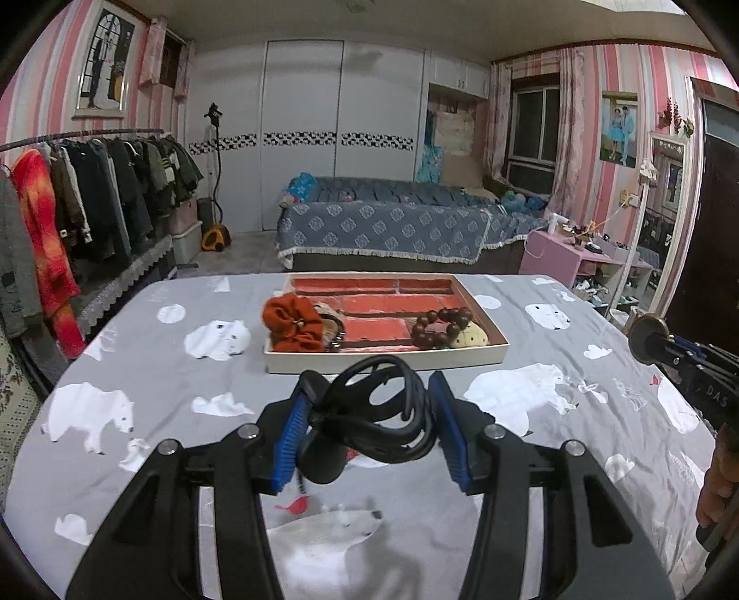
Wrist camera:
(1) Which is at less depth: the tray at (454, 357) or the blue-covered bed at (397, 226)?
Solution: Going with the tray.
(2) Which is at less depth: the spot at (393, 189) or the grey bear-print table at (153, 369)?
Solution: Going with the grey bear-print table at (153, 369).
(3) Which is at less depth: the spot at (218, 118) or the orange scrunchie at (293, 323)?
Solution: Going with the orange scrunchie at (293, 323).
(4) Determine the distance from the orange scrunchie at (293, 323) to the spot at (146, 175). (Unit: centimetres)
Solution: It's about 194.3 centimetres.
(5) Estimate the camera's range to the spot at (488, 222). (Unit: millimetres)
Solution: I'd say 1709 millimetres.
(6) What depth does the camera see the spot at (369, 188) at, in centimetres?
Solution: Estimated at 311.9 centimetres.
